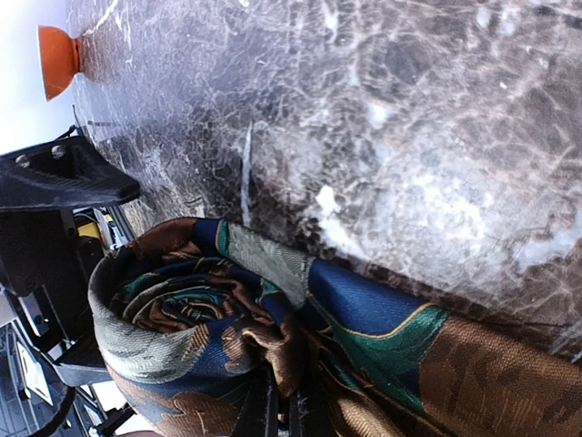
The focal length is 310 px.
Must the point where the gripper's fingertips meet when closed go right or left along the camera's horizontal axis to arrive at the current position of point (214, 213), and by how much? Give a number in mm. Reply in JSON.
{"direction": "left", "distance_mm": 28}

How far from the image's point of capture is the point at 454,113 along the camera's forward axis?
0.042 meters

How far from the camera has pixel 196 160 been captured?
0.393 ft

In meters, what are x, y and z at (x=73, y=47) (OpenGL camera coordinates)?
(-0.294, 0.241, -0.324)

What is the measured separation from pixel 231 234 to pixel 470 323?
7.5 centimetres

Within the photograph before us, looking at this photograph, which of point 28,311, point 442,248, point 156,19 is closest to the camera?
point 442,248

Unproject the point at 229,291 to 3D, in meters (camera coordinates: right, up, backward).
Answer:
(-0.016, -0.022, -0.092)

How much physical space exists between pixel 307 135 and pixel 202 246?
6.1cm

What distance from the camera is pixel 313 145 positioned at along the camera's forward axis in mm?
69

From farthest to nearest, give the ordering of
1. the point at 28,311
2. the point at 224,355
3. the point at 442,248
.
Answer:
1. the point at 28,311
2. the point at 224,355
3. the point at 442,248

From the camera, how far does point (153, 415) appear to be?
8.1 centimetres

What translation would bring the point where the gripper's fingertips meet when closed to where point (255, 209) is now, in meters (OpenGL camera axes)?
(-0.009, 0.055, -0.004)

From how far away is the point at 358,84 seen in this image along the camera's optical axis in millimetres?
54

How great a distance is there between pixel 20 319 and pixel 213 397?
0.140 meters

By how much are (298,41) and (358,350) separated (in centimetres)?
7.2

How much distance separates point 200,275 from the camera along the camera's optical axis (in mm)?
99

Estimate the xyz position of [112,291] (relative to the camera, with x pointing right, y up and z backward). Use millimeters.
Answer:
(-59, -25, -96)

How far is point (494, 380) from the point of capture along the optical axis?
0.140ft

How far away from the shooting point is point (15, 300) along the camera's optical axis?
126 millimetres

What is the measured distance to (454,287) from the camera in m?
0.052

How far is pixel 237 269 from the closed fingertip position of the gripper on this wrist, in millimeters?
39

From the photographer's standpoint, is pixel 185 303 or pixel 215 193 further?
pixel 215 193

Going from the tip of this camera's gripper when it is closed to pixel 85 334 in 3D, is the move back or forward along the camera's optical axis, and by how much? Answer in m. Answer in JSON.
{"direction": "forward", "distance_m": 0.060}

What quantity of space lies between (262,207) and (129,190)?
53 mm

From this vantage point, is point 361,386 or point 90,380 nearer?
point 361,386

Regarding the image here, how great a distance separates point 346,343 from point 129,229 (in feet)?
1.027

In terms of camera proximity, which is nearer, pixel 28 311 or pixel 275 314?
pixel 275 314
